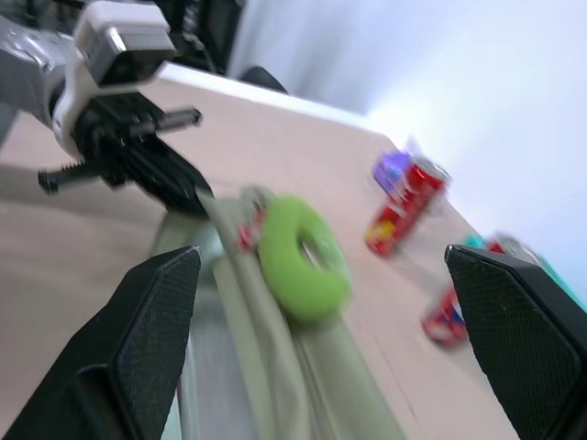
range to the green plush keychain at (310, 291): 18 centimetres
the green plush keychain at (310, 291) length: 7 centimetres
